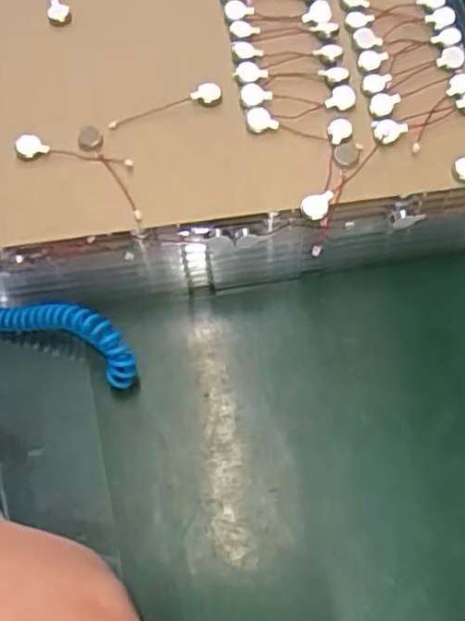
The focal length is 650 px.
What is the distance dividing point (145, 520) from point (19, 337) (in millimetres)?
93

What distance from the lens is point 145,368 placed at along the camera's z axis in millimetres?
255

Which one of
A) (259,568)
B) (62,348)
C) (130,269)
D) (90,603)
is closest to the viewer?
(90,603)

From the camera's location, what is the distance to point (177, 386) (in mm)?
251

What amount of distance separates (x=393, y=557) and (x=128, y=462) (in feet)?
0.324

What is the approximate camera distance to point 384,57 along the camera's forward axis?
0.257 metres

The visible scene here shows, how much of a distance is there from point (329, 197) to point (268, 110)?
4.6 centimetres

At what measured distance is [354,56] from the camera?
0.845 ft

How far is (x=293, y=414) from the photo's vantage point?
0.809 ft

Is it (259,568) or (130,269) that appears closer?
(259,568)

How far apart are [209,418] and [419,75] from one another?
15.8 cm

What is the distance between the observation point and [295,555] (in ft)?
0.743

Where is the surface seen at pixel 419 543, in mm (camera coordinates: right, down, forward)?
(64, 80, 226)

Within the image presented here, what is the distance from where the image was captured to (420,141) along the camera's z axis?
0.791ft

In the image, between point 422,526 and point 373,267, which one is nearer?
point 422,526

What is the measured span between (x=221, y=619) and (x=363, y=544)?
54 mm

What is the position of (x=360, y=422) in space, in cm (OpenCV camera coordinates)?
(4.8, 4.2, 24.2)

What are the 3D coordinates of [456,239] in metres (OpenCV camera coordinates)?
(0.091, -0.029, 0.260)

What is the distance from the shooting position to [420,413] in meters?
0.243

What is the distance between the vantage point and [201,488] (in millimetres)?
236

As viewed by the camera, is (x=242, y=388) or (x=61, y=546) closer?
(x=61, y=546)

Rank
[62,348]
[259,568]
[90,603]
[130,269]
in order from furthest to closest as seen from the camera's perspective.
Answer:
[62,348] > [130,269] > [259,568] > [90,603]

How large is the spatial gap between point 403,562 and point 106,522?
0.103 meters
